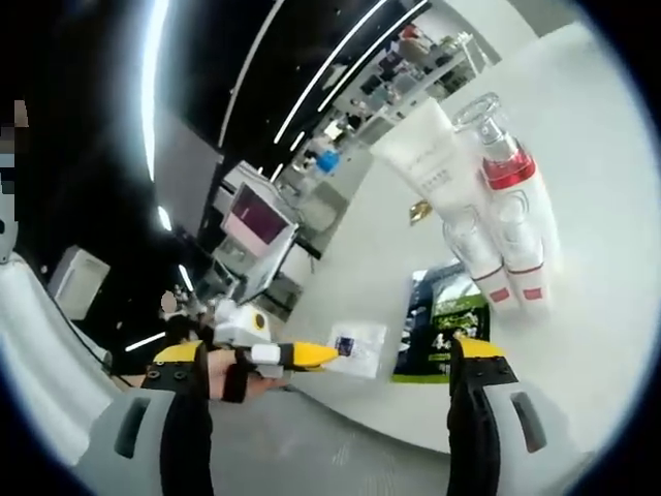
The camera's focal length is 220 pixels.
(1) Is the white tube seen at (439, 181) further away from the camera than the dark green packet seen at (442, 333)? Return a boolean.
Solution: false
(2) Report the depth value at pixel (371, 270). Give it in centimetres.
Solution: roughly 43.3 centimetres
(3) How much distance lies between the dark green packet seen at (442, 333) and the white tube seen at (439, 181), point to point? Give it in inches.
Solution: roughly 6.3 inches
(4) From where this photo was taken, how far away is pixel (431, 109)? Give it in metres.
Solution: roughly 0.104 metres
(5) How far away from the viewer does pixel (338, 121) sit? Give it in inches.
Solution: roughly 162.0 inches
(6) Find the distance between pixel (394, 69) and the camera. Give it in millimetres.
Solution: roughly 3091 millimetres
